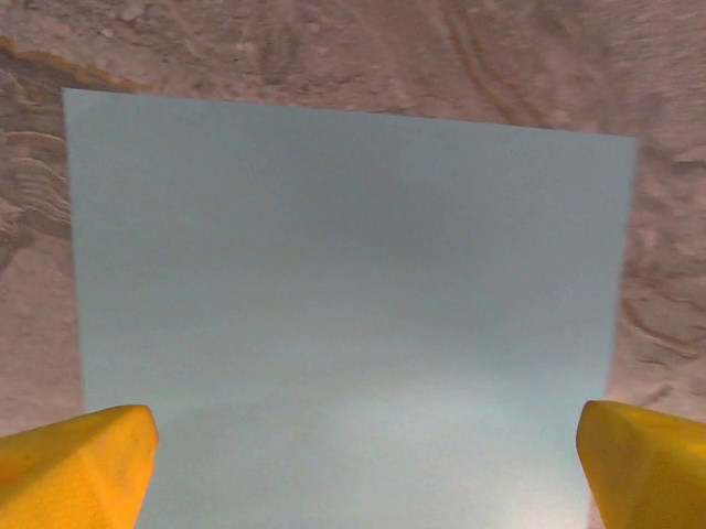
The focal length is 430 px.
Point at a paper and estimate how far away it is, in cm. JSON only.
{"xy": [354, 308], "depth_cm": 15.1}
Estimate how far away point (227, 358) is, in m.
0.143
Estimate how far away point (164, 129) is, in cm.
12.8
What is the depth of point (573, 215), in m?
0.165
